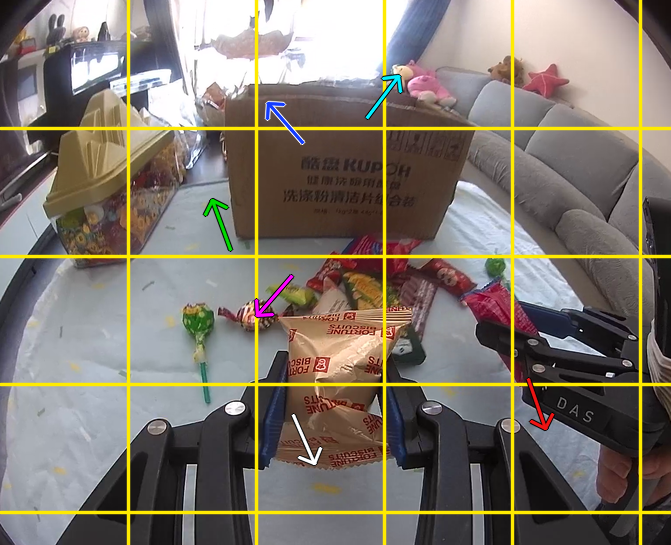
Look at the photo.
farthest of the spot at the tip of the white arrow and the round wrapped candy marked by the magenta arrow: round wrapped candy marked by the magenta arrow
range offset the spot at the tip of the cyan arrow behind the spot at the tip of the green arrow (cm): 164.8
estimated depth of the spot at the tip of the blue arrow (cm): 18.0
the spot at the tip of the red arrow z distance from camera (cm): 14.5
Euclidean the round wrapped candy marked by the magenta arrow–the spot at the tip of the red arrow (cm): 25.8
